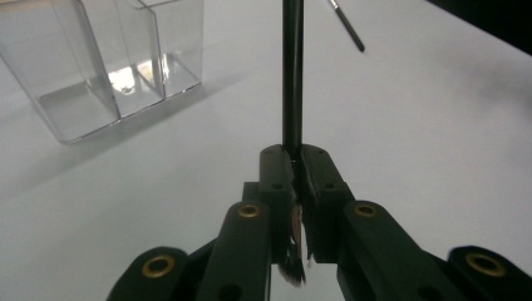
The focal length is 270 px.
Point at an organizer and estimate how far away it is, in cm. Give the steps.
Location: (102, 55)
Edges: (11, 71), (201, 71)
Size in pixels = 201 − 11 = 190 px
Real size ≈ 13.2 cm
Distance = focal length × real size ÷ size in pixels = 270 × 13.2 ÷ 190 = 18.8 cm
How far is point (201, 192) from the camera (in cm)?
19.8
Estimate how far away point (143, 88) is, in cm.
21.3
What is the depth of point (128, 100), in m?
0.211
